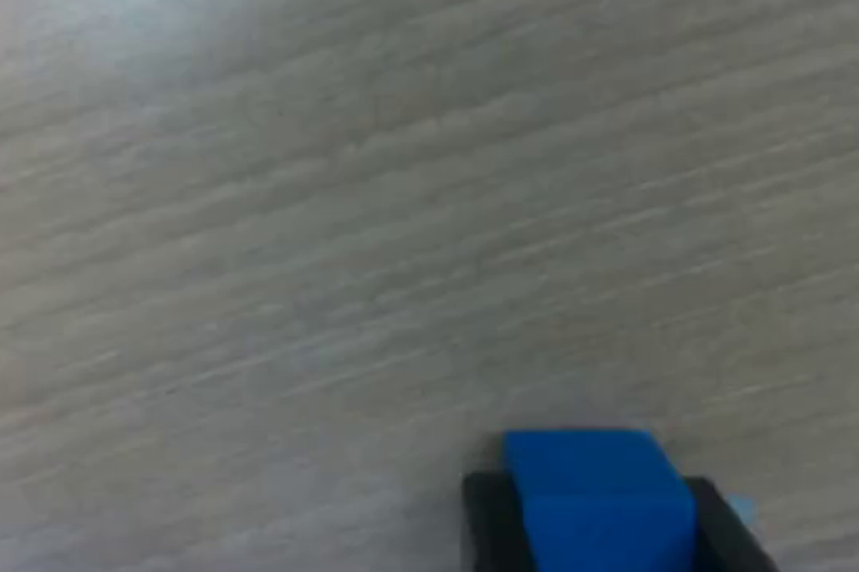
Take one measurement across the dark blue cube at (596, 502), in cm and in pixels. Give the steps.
True span ~ 2.5 cm
Endpoints: (520, 502), (694, 502)
Span in pixels = 694 - 520 = 174 px
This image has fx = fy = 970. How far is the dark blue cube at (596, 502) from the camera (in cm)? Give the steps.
Distance = focal length * true span / span in pixels = 970 * 2.5 / 174 = 13.9 cm
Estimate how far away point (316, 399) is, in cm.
17.1
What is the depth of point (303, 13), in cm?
16.1
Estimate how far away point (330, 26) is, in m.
0.161
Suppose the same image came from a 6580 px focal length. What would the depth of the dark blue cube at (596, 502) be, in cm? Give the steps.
Distance = focal length * true span / span in pixels = 6580 * 2.5 / 174 = 94.5 cm
